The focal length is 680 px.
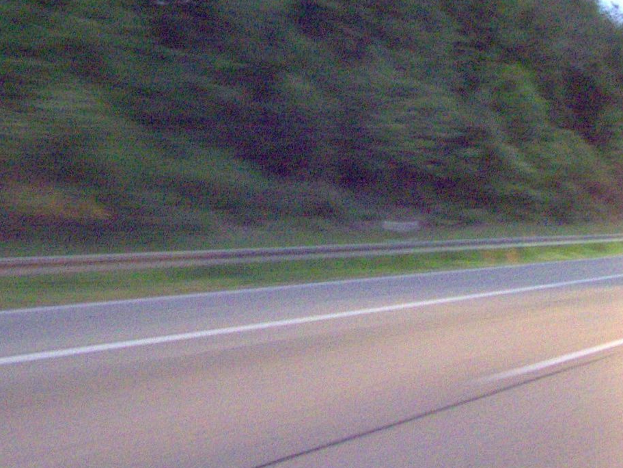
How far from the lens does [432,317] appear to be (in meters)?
10.1

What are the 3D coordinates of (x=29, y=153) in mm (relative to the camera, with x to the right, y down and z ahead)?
(-8896, -2432, 21010)

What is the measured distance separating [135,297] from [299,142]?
19.5 meters

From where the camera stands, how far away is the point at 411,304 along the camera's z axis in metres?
11.6

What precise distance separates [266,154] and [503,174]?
14.4m

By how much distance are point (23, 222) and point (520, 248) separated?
16.4 m

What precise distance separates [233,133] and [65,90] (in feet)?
35.9

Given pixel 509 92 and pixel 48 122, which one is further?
pixel 509 92

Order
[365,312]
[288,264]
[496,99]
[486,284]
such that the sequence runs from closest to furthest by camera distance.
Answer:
[365,312] → [486,284] → [288,264] → [496,99]

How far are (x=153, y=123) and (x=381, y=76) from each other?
13.8 m

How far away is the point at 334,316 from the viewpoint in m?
10.1

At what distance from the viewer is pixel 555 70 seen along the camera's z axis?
57771 mm

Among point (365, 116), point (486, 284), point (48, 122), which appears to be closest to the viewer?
point (486, 284)

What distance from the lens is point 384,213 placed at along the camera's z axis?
117ft

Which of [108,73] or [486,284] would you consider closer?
[486,284]

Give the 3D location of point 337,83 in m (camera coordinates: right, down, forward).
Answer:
(1.34, -7.46, 34.92)

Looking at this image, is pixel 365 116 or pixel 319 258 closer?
pixel 319 258

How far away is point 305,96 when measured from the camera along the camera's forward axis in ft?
99.8

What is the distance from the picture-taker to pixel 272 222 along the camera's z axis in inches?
1151

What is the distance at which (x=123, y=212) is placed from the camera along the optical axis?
75.7 feet

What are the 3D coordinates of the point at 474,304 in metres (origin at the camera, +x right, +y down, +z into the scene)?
(2.73, 1.14, 11.56)

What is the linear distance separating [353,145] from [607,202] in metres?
26.1

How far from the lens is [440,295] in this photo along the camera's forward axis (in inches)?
508
